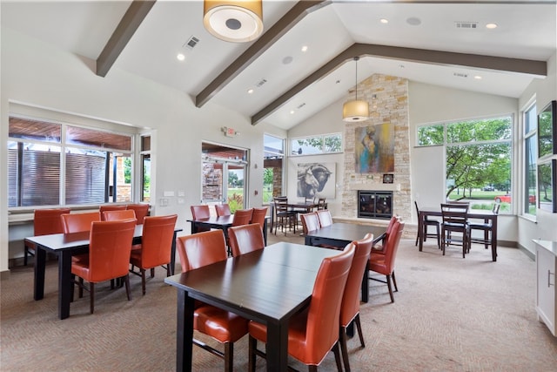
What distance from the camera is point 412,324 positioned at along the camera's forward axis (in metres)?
2.69

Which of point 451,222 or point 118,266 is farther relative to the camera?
point 451,222

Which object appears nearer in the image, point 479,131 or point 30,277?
point 30,277

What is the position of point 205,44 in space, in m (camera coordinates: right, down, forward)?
(-1.33, -2.58, 4.95)

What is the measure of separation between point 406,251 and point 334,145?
4290 mm

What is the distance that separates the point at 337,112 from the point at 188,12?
5.74 metres

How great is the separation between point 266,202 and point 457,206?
5.37 m

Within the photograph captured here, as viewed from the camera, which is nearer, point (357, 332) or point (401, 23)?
point (357, 332)

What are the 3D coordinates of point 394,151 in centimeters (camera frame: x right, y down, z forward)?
(328, -98, 764)

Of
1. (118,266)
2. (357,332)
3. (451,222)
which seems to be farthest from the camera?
(451,222)

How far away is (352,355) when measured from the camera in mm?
2191

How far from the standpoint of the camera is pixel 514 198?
612 centimetres

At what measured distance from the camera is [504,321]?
9.10 feet

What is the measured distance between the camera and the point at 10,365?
2.01m

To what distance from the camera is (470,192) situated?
6.80 metres

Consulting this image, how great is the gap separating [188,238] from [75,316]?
1.84 metres

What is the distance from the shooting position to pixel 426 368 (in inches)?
80.8

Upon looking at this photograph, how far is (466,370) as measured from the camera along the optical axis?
6.66 feet

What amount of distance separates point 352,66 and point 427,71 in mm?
1864

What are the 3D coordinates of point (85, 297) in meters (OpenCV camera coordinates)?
(-2.30, 1.33, 3.23)

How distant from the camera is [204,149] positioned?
7016 millimetres

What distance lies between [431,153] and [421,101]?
1.46 metres

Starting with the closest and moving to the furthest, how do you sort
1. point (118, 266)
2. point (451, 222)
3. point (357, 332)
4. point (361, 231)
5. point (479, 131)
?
point (357, 332)
point (118, 266)
point (361, 231)
point (451, 222)
point (479, 131)
